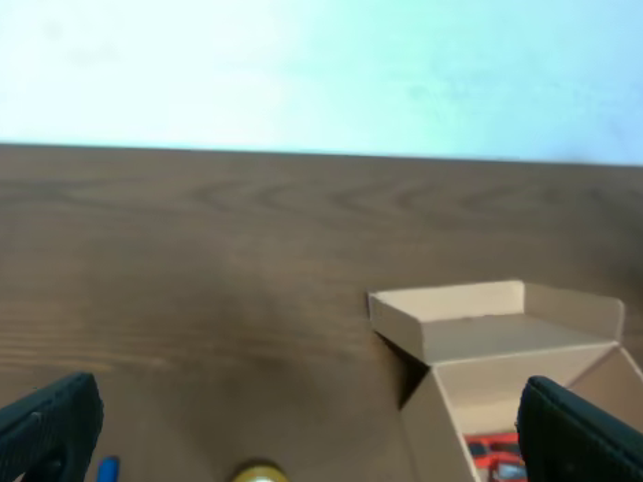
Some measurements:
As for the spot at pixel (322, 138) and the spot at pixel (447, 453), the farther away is the spot at pixel (322, 138).
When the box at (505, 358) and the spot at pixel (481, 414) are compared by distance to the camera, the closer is the box at (505, 358).
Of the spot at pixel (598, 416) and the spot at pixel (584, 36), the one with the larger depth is the spot at pixel (584, 36).
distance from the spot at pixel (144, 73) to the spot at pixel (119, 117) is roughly 81 millimetres
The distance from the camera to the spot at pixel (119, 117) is 595 millimetres.
